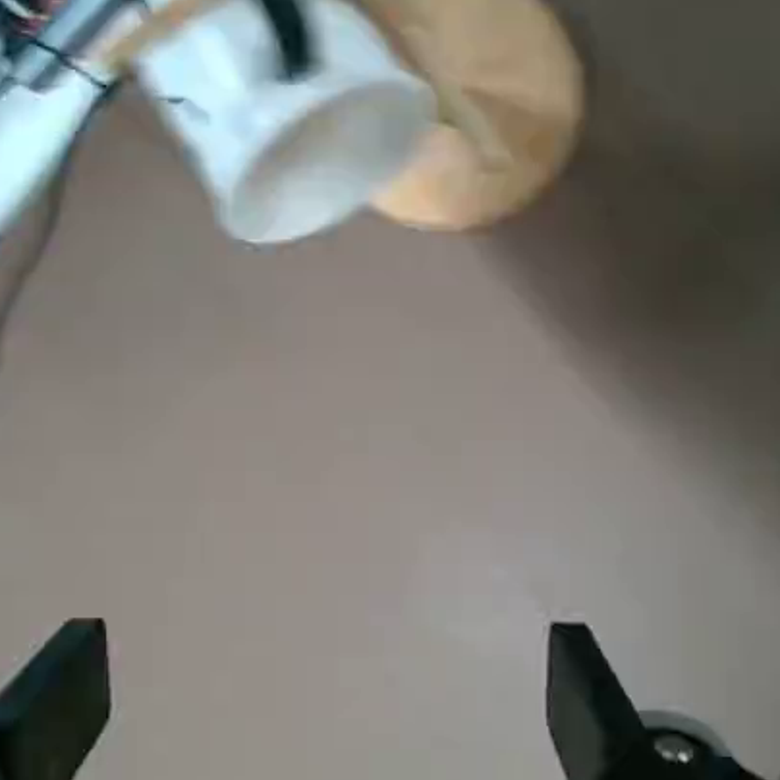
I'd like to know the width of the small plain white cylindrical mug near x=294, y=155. roughly 8.5 cm
